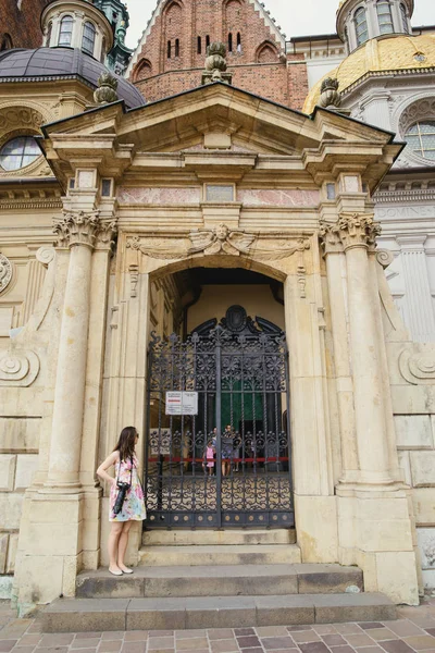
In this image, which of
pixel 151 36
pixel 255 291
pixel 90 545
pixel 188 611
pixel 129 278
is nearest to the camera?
pixel 188 611

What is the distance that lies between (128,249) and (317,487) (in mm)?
4074

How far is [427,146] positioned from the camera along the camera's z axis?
16.7 m

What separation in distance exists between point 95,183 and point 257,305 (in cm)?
857

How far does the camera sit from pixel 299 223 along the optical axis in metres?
6.75

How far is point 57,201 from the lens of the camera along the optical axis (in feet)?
39.8

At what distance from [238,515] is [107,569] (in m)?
1.74

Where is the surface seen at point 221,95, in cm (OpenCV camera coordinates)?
(6, -341, 682)

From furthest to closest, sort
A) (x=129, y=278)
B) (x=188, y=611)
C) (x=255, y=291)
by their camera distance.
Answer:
(x=255, y=291)
(x=129, y=278)
(x=188, y=611)

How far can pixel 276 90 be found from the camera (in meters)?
24.4

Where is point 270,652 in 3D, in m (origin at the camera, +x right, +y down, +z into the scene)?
(0.46, 2.82, 4.00)

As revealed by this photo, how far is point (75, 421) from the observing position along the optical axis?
565 cm

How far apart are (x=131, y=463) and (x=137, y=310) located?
2094mm

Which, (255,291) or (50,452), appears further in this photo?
(255,291)

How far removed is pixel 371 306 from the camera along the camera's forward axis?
6.09m

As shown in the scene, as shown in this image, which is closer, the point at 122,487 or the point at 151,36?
the point at 122,487

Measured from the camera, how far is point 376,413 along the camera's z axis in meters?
5.70

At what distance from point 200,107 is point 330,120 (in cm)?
189

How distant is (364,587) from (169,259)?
4737 millimetres

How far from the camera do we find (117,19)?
151 ft

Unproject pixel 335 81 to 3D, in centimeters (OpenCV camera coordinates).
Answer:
(186, -386, 727)

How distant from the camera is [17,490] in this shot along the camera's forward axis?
570cm

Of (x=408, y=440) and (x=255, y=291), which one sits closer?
(x=408, y=440)
